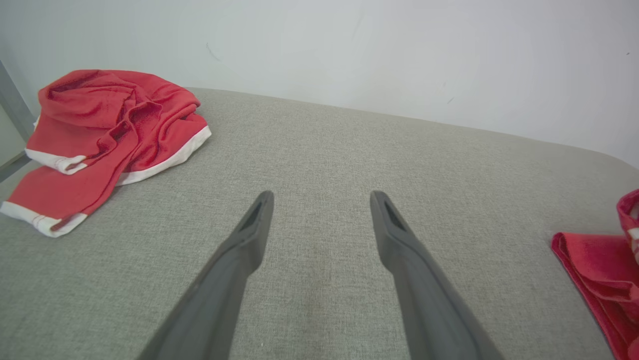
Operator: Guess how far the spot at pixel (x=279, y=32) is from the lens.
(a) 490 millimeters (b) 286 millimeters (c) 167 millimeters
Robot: a
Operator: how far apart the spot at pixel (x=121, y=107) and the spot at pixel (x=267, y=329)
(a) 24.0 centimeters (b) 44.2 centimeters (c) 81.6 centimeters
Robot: a
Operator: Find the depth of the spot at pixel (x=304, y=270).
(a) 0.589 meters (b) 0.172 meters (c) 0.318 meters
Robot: b
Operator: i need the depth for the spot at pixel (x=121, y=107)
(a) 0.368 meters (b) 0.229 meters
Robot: b
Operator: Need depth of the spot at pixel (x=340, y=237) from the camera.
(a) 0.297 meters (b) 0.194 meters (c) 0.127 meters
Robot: b
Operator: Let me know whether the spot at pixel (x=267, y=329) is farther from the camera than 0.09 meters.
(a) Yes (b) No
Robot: a
